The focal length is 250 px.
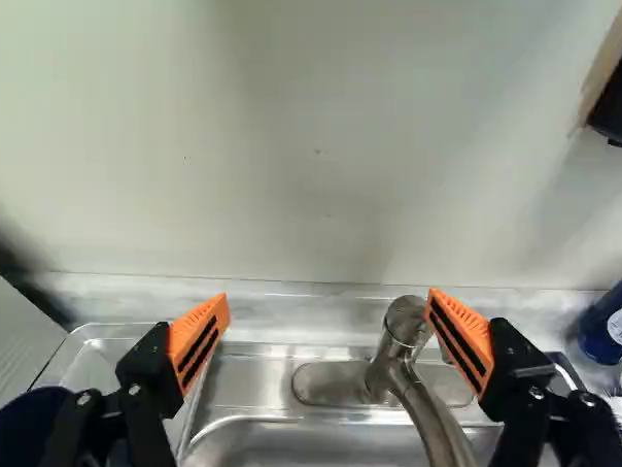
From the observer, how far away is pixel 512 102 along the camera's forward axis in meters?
0.20

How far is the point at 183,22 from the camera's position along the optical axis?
7.45 inches

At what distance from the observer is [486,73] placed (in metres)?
0.19

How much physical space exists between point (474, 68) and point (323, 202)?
0.18 meters

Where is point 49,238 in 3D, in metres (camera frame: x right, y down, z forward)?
(-0.364, 0.007, 0.352)

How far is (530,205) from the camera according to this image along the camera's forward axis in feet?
0.87

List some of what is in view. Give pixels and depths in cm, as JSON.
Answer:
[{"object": "faucet", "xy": [405, 339], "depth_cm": 23.5}, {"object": "plain light wall", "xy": [314, 138], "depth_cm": 23.7}]

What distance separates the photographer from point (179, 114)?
23.4 cm

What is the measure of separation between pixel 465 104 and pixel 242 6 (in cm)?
19.4

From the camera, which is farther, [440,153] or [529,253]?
[529,253]

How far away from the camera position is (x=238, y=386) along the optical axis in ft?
1.15

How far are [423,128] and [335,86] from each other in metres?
0.09

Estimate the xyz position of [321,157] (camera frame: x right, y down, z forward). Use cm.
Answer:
(1.1, -7.7, 24.9)

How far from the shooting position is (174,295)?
38.1 cm

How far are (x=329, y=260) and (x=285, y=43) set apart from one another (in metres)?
0.24

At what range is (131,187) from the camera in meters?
0.29

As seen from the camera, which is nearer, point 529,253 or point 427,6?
point 427,6

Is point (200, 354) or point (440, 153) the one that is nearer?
point (200, 354)
